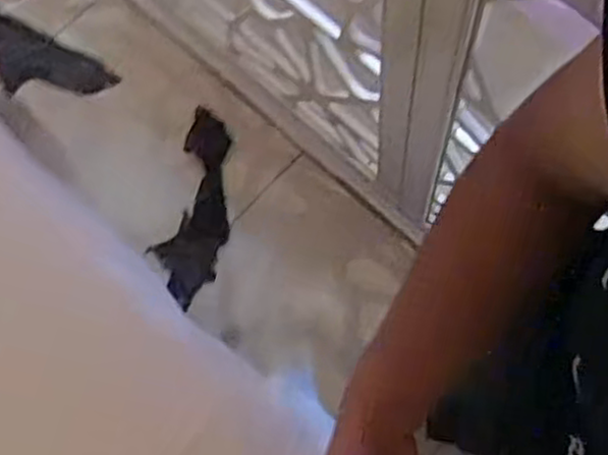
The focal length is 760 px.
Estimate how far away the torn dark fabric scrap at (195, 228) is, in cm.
141.3
